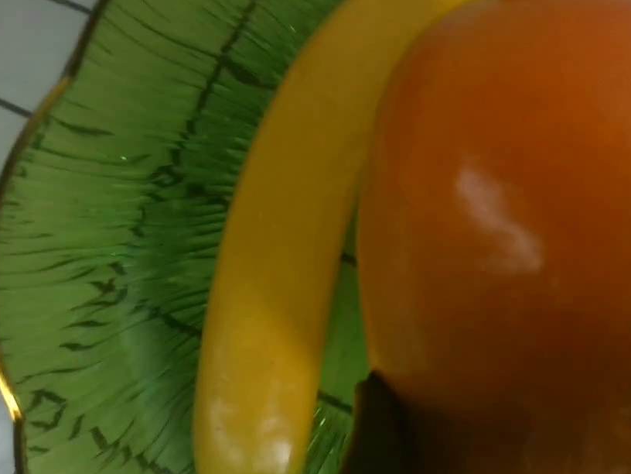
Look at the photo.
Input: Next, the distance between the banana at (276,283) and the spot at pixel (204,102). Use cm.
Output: About 7.6 centimetres apart.
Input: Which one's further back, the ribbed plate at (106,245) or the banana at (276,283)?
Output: The ribbed plate, it's more distant.
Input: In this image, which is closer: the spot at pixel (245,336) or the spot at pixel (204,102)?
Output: The spot at pixel (245,336) is closest.
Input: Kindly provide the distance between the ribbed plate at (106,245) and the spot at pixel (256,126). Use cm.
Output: I'd say 5.9 centimetres.
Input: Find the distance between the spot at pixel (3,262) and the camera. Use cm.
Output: It's about 19.9 centimetres away.
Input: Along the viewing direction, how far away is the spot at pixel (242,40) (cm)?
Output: Approximately 21.2 centimetres.
